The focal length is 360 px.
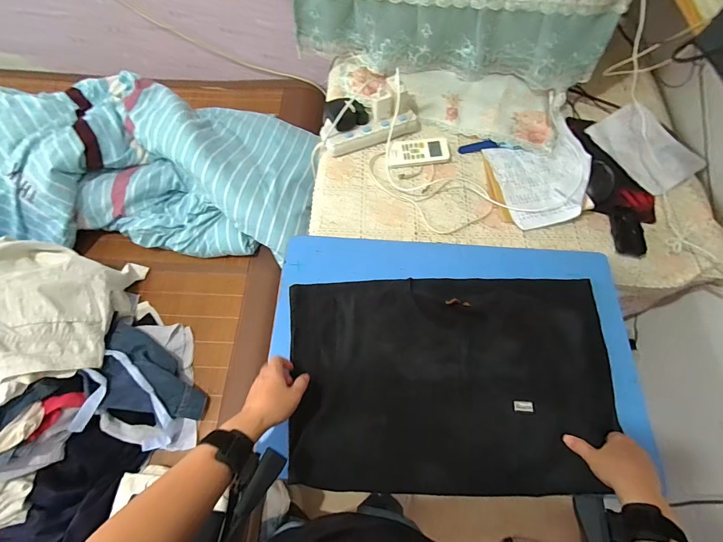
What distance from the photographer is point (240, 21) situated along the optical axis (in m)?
1.126

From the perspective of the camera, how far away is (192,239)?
3.254ft

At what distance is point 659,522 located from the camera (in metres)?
0.376

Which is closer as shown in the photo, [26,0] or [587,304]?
[587,304]

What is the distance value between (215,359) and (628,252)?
957 mm

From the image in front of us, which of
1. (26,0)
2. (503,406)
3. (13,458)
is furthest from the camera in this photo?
(26,0)

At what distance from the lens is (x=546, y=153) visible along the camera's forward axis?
779mm

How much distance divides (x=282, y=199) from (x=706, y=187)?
948 mm

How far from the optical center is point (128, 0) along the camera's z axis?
3.603 feet

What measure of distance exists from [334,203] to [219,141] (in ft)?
1.569

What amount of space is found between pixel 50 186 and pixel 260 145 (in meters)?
0.519

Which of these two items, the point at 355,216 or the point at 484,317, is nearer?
the point at 484,317

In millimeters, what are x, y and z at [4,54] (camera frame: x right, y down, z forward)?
(-1345, -818, 1348)

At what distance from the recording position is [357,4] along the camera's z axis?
0.740m

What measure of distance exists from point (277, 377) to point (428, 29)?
73.5 centimetres

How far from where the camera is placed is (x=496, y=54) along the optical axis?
773mm

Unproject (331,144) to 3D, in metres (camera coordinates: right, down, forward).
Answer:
(-0.064, -0.268, 0.757)

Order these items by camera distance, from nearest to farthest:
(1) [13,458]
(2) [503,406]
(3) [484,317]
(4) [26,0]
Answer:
(2) [503,406] → (3) [484,317] → (1) [13,458] → (4) [26,0]

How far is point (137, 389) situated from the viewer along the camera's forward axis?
2.599 feet

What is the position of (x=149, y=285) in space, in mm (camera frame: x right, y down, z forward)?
(-593, 42, 1002)

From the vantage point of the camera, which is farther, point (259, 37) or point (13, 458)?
point (259, 37)

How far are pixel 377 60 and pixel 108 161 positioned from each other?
29.75 inches

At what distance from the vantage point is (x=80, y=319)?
2.608 feet
